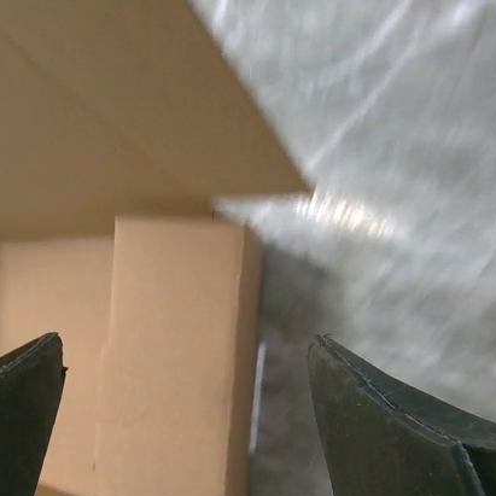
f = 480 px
(1) How far to the side of the end effector does the box at (3, 127) lie? Use a full sentence.
Solution: The left/right gap between the gripper fingers and the box at (3, 127) measures 0.07 meters to the left.
(2) gripper pushed 0.04 meters where it points... still short of the box at (3, 127)?
Solution: yes
